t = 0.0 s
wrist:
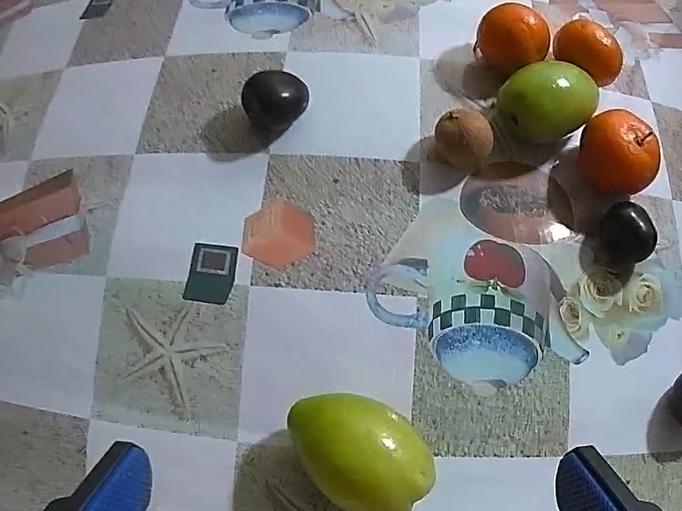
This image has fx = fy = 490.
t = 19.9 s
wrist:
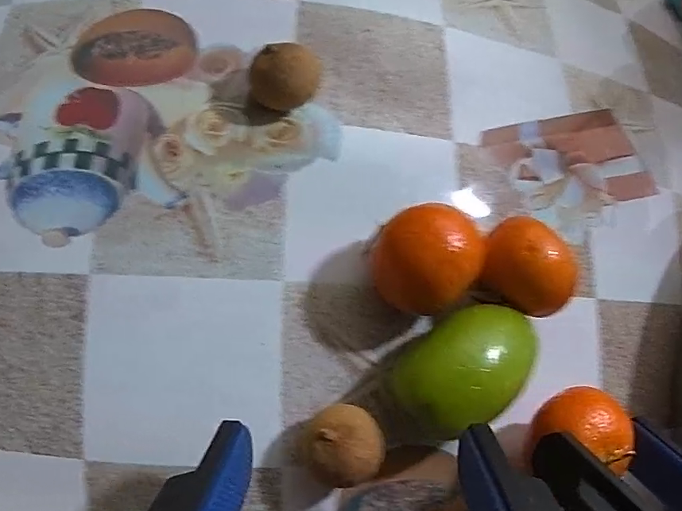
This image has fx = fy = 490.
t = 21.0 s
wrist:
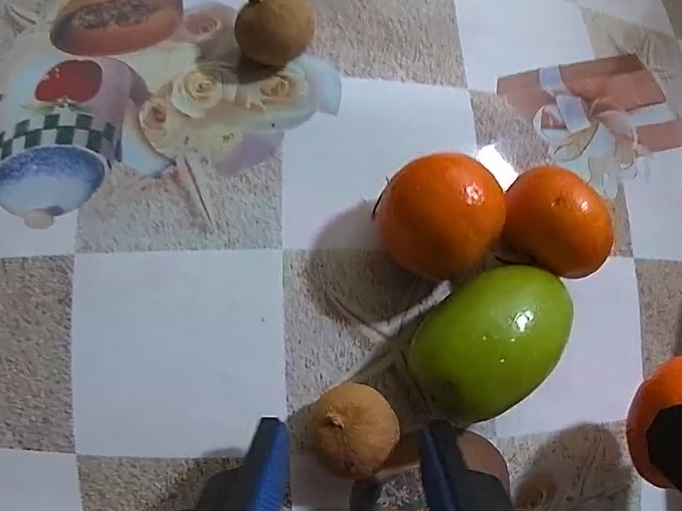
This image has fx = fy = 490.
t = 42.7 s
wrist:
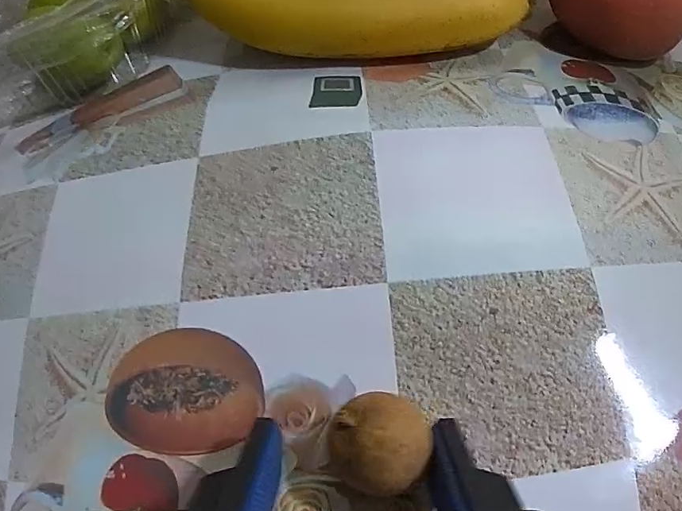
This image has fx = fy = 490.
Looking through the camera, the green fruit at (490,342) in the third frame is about 11.9 cm away.
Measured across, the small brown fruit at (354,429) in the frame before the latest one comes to 2.4 cm.
